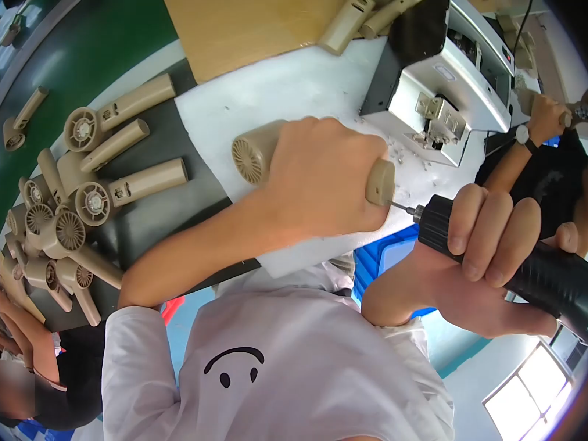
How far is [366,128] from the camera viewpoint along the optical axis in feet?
0.862

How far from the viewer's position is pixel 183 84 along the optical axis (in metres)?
0.212

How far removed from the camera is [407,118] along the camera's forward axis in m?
0.195

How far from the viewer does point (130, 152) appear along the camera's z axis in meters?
0.233

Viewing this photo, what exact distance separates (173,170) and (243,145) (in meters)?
0.109

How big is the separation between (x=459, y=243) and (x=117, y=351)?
0.301 m

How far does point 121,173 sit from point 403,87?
1.174ft

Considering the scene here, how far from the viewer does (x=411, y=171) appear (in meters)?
0.289

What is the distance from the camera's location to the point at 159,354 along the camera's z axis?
17.4 cm

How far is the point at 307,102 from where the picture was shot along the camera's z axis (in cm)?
24.5

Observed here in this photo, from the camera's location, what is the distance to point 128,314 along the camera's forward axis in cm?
18.5

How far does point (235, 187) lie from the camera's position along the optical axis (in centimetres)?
26.2

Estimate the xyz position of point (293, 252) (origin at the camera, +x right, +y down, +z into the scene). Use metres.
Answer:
(0.000, 0.043, 0.301)

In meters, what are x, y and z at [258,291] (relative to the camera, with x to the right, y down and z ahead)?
(-0.061, 0.126, 0.388)

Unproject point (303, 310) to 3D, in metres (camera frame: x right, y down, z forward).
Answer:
(0.016, 0.129, 0.308)

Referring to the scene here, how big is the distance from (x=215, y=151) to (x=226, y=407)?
27.6cm
